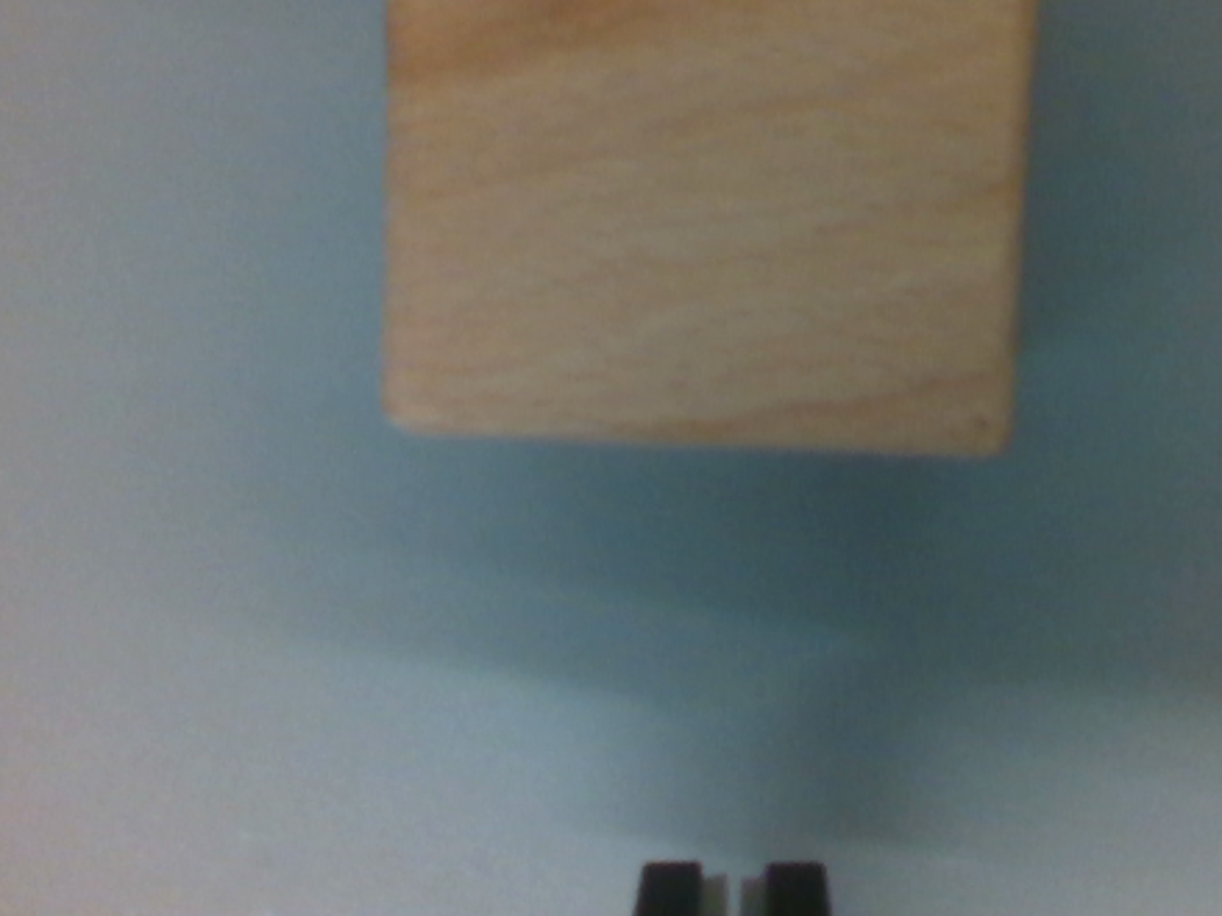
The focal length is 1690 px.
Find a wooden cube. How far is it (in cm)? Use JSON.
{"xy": [711, 45], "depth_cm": 11.6}
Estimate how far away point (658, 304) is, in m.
0.117
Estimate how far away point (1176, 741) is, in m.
0.160
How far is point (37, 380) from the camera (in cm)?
16.1
